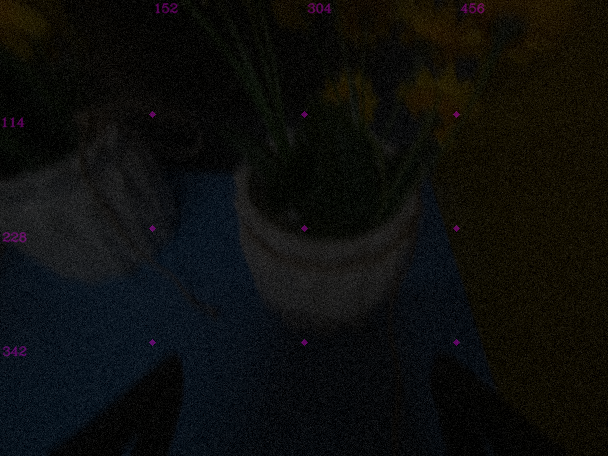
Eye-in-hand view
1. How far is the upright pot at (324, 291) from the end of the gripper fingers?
Approximately 3.2cm
